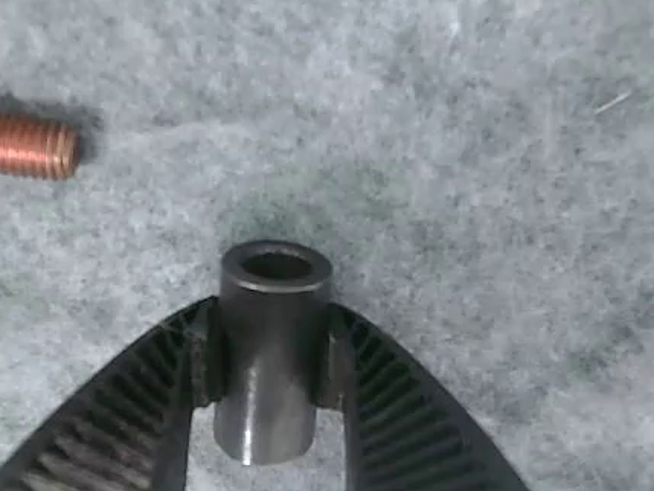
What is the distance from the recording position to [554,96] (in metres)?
0.114

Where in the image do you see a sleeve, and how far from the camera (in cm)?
(270,374), 11.2 cm

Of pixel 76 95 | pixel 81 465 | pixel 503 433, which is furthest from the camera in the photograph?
pixel 503 433

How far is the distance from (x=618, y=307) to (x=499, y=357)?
23 mm

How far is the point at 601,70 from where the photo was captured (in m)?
0.113

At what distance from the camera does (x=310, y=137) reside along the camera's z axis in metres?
0.116

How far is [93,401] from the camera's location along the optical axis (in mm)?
96

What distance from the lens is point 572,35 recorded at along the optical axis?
11.1 centimetres

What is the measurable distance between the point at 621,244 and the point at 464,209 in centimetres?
2.9

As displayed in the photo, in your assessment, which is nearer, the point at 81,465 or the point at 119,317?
the point at 81,465

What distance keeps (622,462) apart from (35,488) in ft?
0.355

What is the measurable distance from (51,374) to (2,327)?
0.041ft

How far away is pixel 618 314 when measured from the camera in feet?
0.419

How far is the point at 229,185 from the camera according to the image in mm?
118

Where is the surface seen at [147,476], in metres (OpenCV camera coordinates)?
(-0.022, 0.028, 0.086)

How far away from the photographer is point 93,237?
0.394ft

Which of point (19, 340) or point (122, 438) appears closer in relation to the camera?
point (122, 438)

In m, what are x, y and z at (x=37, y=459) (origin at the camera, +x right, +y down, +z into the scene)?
(-0.036, 0.027, 0.087)
